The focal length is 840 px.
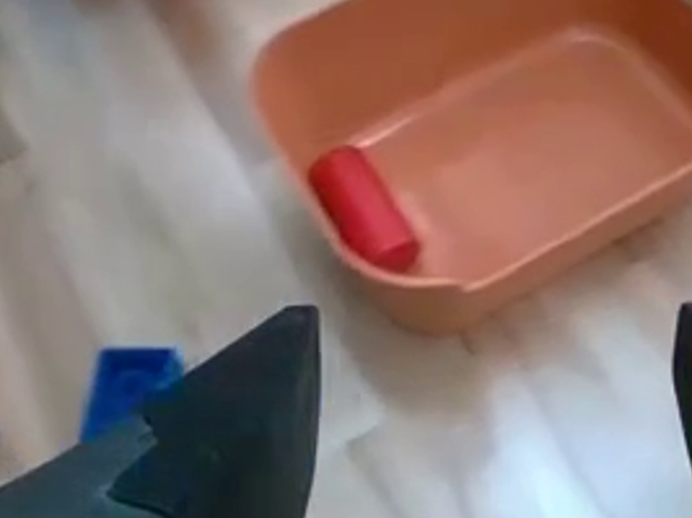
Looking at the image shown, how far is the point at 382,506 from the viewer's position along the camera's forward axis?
338 mm

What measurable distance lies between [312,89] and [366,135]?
0.04 metres

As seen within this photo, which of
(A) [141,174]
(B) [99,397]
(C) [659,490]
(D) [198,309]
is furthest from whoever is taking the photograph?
(A) [141,174]

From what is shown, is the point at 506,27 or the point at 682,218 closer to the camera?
the point at 682,218

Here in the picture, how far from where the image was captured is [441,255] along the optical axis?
15.04 inches

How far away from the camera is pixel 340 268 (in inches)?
15.48

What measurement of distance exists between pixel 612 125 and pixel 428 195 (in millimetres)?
97

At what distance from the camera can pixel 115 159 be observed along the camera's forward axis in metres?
0.45

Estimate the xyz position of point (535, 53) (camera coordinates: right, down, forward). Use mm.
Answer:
(99, -108, 427)

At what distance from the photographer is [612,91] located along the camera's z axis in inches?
16.04

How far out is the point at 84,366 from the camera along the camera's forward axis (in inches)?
15.42

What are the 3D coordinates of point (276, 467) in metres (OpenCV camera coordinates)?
(-0.007, 0.021, 0.086)

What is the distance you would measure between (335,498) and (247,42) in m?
0.26

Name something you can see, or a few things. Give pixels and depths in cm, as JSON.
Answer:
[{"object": "red cylinder", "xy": [364, 211], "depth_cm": 37.0}]

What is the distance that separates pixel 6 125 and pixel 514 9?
283 millimetres

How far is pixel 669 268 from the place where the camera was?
14.28 inches

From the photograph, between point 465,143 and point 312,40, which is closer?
point 312,40

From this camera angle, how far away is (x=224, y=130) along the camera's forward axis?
44.4 centimetres
